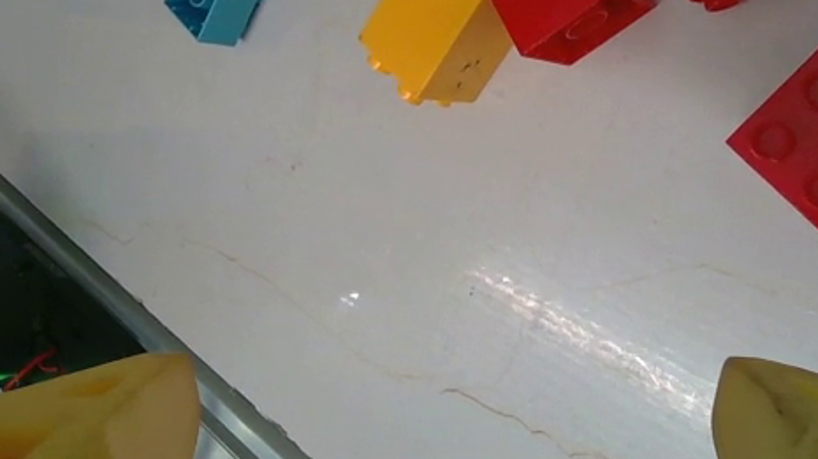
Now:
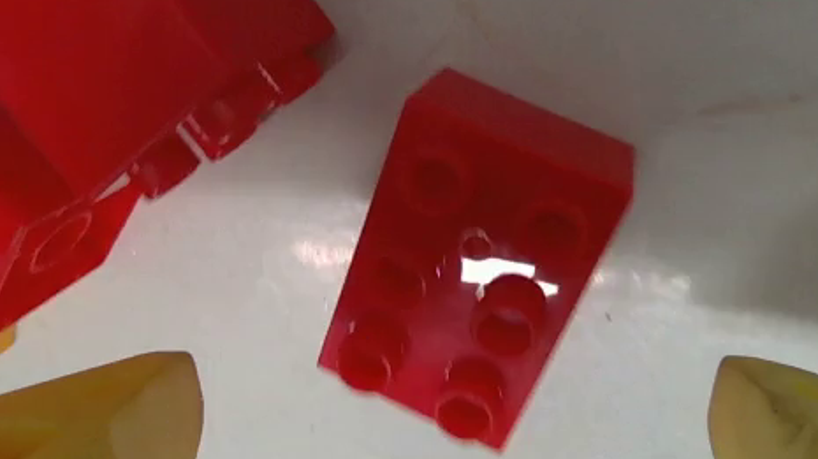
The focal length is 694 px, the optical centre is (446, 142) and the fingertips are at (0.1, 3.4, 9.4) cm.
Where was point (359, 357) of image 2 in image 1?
[758, 145]
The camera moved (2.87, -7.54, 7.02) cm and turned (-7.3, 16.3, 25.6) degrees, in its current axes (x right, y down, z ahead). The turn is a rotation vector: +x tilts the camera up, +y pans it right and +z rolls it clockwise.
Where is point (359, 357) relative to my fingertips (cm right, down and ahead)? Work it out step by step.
Same point in image 1: (758, 145)
Lens distortion: small
Without the rotation = (758, 145) rotated by (7.3, -16.3, -25.6) degrees = (506, -24)
Parallax in y = -24 - 357 = -381 px
Pixels from centre = -24 - 142 = -166 px
Depth = (focal length × move down - pixels from centre × move ahead) / parallax = (694 × (-7.54) - (-166) × 7.02) / (-381) = (-5232.76 - (-1165.32)) / (-381) = -4067.44 / (-381) = 10.7 cm
Right of the camera = (x - centre x) × depth / focal length = (359 - 446) × 10.7 / 694 = -1.3 cm
Down from the camera = (y - centre y) × depth / focal length = (357 - 142) × 10.7 / 694 = 3.3 cm
Offset = (right, down, depth) - fingertips = (-1.3, 3.3, 10.7) - (0.1, 3.4, 9.4) = (-1.4, -0.1, 1.3) cm
Between the fingers? maybe
